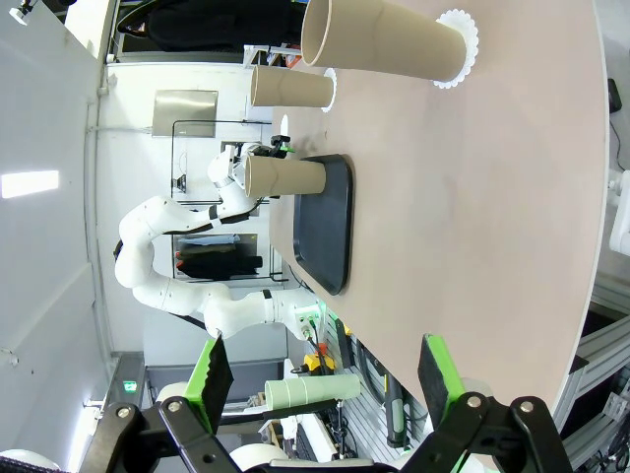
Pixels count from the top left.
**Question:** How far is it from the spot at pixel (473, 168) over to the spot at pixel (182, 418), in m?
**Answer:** Around 0.332 m, point to point.

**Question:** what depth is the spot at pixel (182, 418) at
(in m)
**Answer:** The spot at pixel (182, 418) sits about 0.091 m away.

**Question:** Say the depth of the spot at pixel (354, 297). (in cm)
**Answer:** I'd estimate 61.3 cm.

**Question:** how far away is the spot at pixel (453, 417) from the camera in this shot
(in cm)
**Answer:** The camera is 9.3 cm from the spot at pixel (453, 417).

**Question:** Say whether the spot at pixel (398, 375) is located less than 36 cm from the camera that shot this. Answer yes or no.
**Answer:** No.

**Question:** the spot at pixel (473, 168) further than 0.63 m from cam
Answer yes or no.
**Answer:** No.

